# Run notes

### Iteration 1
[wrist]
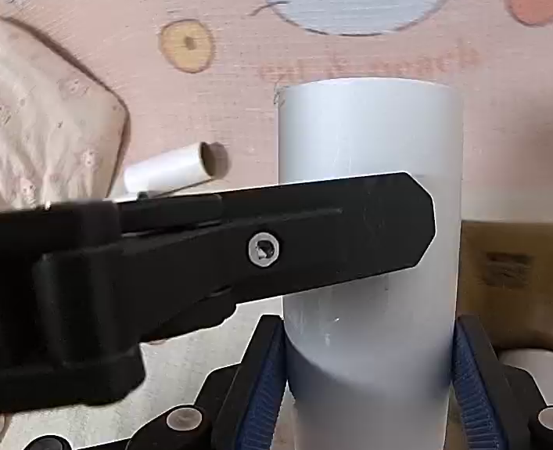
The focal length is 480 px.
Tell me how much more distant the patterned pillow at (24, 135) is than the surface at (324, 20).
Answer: 0.085 m.
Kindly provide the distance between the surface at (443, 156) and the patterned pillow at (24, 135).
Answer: 0.568 m.
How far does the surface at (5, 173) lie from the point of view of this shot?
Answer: 0.523 m.
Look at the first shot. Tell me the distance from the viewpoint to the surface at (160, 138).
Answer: 0.579 m.
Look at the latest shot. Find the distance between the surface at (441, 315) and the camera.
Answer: 0.104 m.

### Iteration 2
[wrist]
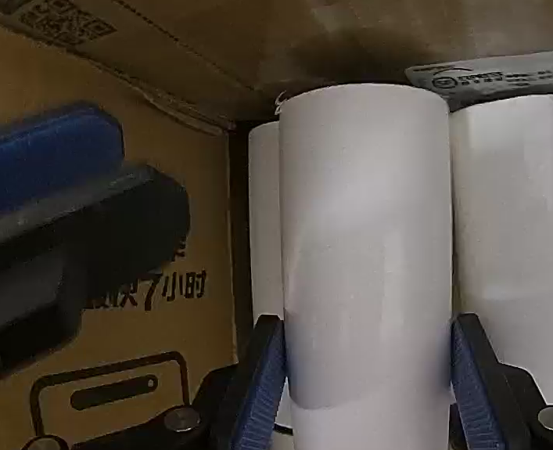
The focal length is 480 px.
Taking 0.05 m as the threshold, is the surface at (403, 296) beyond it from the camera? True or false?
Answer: True.
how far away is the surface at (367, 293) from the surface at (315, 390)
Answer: 0.026 m.

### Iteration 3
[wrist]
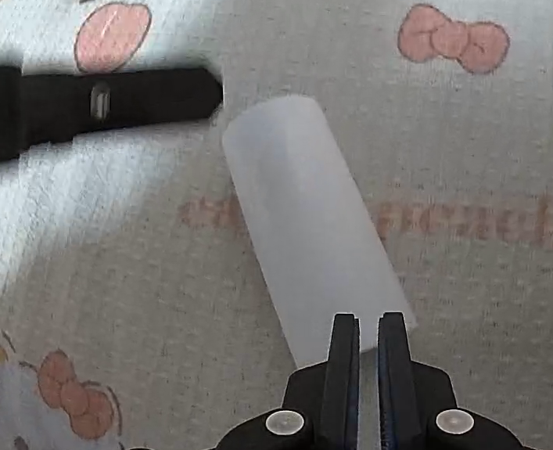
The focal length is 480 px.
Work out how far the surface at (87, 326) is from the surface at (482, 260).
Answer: 0.170 m.
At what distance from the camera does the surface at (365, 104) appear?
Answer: 0.196 m.
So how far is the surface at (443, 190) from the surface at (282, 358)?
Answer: 0.090 m.
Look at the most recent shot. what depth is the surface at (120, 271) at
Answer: 0.205 m.

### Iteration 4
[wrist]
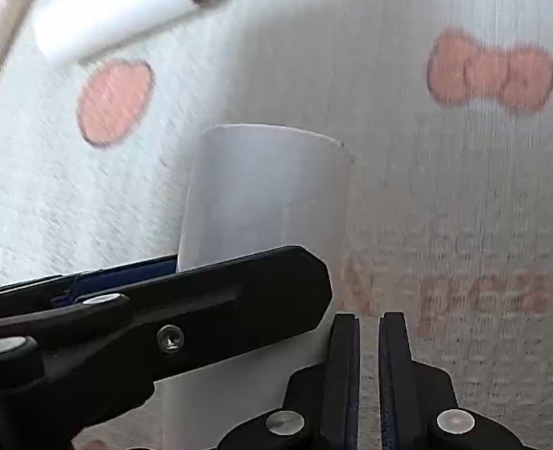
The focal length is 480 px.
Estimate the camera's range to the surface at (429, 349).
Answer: 0.153 m.
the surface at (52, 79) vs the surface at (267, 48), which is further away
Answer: The surface at (52, 79).
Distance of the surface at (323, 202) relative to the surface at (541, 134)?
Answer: 0.097 m.
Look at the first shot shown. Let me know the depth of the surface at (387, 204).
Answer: 0.091 m.

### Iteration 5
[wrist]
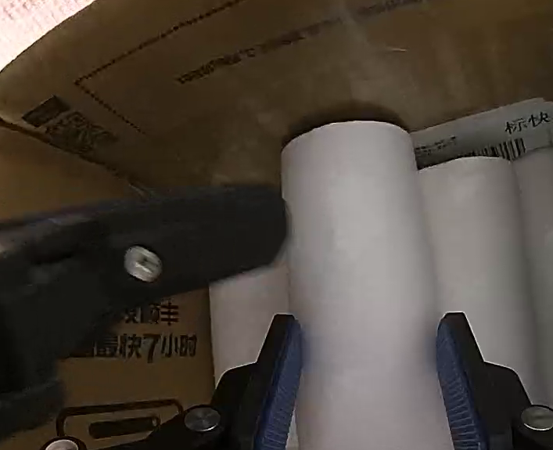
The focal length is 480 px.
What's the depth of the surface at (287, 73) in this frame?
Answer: 0.150 m.
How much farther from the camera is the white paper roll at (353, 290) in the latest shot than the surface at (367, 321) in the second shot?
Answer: 0.039 m.
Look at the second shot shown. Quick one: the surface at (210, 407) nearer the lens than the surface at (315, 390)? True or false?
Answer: True.
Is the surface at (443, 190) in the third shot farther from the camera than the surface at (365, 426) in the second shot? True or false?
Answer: True.
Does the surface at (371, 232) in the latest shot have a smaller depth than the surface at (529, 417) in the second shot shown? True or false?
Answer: False.
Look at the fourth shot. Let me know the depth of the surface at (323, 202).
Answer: 0.114 m.
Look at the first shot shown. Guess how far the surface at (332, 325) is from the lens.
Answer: 0.104 m.
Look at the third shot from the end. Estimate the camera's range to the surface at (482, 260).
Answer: 0.168 m.
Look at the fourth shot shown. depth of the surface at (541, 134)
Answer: 0.154 m.
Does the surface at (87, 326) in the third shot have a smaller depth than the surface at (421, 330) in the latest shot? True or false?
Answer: False.
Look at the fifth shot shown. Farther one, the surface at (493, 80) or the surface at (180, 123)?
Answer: The surface at (180, 123).
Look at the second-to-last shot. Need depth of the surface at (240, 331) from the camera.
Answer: 0.093 m.
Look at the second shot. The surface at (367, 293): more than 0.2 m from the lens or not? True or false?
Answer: False.
